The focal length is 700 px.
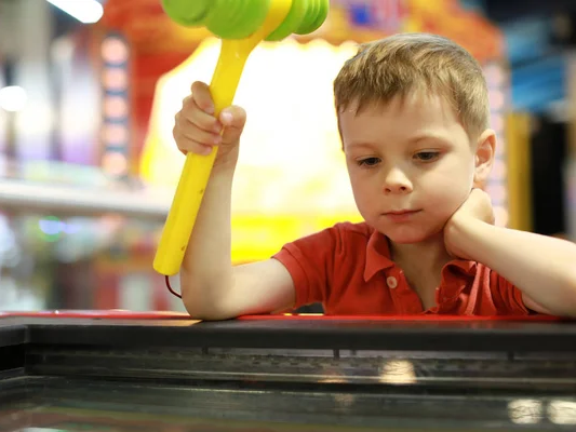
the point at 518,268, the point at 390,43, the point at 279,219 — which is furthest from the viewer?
the point at 279,219

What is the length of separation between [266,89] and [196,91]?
9.22 ft

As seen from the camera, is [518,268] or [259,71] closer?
[518,268]

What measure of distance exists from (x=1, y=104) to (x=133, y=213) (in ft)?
7.01

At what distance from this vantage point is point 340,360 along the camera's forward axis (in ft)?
2.05

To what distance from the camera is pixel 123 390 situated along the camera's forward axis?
664mm

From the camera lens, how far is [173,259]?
731mm

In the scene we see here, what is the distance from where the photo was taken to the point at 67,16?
372 centimetres

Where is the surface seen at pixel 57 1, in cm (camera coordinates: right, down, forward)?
(-48, -45, 147)

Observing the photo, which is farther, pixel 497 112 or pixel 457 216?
pixel 497 112

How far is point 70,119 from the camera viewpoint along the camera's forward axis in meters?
3.84

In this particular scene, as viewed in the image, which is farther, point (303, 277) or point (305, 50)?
point (305, 50)

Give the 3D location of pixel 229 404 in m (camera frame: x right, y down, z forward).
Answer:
(-0.05, 0.16, 0.60)

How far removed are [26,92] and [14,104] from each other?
0.31 feet

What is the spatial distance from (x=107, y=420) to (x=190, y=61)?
3.20 m

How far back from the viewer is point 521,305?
2.60ft

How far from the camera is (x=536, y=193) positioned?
618 cm

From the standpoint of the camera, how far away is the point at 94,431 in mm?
538

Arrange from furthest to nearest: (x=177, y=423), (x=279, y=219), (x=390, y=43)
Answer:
(x=279, y=219) → (x=390, y=43) → (x=177, y=423)

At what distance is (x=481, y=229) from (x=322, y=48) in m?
2.85

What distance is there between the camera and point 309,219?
3358 mm

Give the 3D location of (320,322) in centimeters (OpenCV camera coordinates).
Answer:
(3, 10, 68)

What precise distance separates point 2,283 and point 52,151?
1.29 metres
